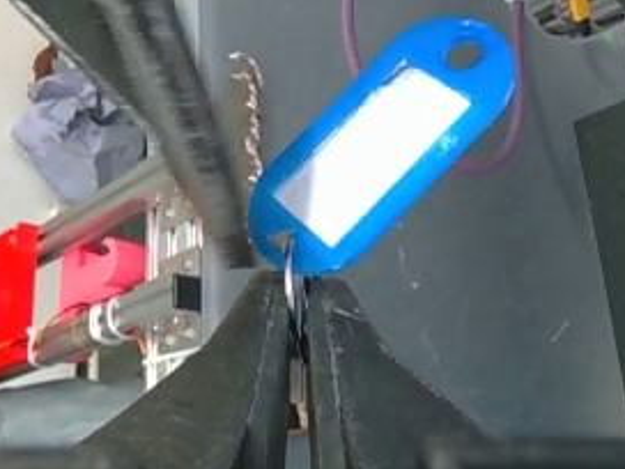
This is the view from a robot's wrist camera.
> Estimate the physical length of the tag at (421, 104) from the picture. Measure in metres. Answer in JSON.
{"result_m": 0.05}
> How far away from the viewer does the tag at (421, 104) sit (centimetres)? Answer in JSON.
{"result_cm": 13}
